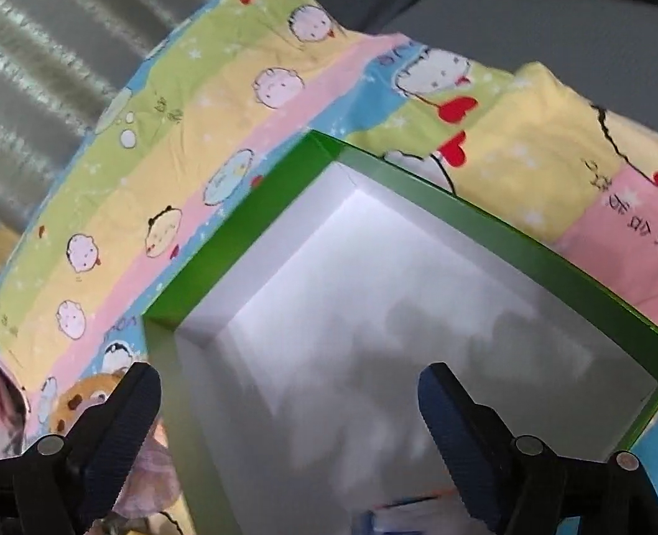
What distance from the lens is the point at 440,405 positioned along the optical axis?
0.311ft

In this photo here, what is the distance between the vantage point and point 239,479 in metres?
0.199

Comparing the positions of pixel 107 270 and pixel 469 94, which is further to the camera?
pixel 107 270

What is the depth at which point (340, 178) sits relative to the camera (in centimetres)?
29.5

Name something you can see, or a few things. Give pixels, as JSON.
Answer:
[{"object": "packet", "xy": [405, 529]}]

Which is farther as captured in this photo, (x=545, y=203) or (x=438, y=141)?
(x=438, y=141)

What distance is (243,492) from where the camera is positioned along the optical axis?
0.192 m

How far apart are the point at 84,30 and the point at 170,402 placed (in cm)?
97.2

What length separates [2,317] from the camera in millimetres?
582

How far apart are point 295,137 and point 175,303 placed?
265 millimetres

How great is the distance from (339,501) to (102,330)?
506 mm

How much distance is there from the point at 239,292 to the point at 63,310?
0.518m

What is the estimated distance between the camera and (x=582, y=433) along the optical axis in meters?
0.137

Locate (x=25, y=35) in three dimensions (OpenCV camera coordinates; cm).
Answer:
(-75.0, -59.5, 60.4)

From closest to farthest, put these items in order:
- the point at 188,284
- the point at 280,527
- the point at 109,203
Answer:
the point at 280,527 < the point at 188,284 < the point at 109,203

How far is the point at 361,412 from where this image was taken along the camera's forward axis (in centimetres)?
21.2

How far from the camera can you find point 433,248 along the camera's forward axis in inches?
9.51

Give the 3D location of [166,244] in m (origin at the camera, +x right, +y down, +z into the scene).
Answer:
(-0.239, -0.033, 0.530)
